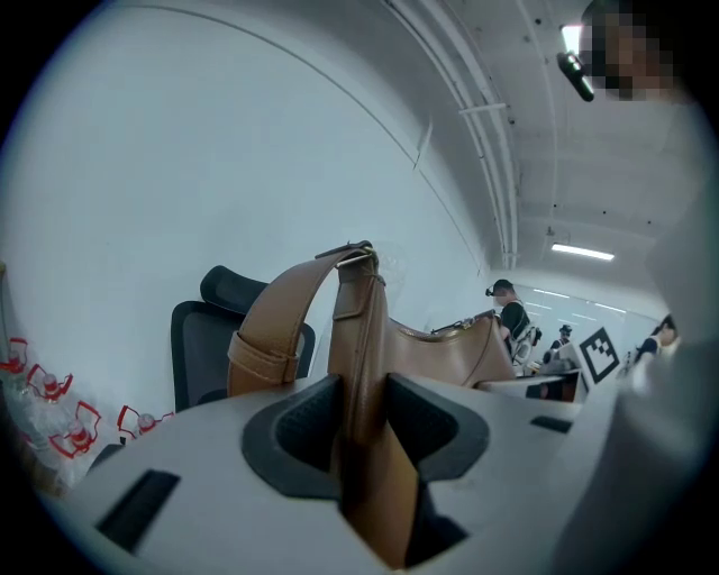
Estimate, in the real 3D scene, the distance from the flat tan leather strap at x=357, y=325 to pixel x=321, y=330. (in centimetres) A rough figure will do.
Answer: 82
Estimate, in the real 3D scene, the distance from pixel x=437, y=307 to pixel x=303, y=185. (in centimetres) A rough figure will do.
Answer: 173
Estimate, in the real 3D scene, the distance from pixel x=412, y=174 to pixel x=445, y=158. (in centimetres) A rough figure will do.
Answer: 76
Estimate, in the real 3D scene, the distance from pixel x=489, y=209 to pixel x=419, y=185. (in centimetres) A rough figure will do.
Answer: 202
What distance separates pixel x=303, y=185 from the camera, in centimetres? A rough figure will do.
Answer: 67
What's the camera depth reading for pixel x=419, y=185, in centimetres? A rough figure will do.
Answer: 121
Let me know the depth of the flat tan leather strap at x=357, y=325. (in centimetres) A rough figure will do.
Answer: 11
